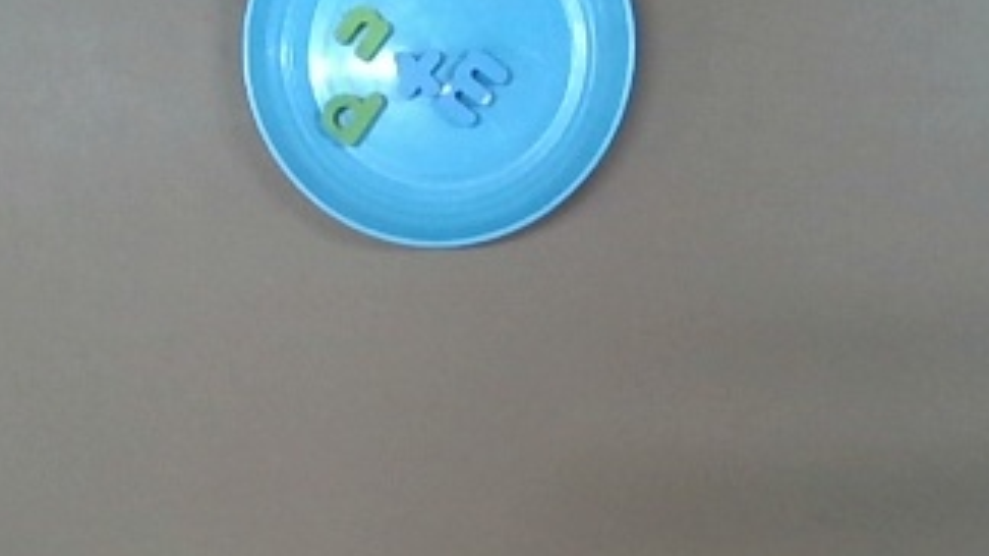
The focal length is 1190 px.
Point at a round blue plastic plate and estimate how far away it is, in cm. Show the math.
Position in the image: (441, 10)
Opposite edges: (245, 47), (633, 47)
Apparent span = 633 - 245 = 388 px
True span ≈ 19.8 cm
Distance = focal length × true span / apparent span = 1190 × 19.8 / 388 = 60.7 cm
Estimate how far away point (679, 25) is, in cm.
61.4
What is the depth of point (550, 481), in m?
0.650
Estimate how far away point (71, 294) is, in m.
0.652
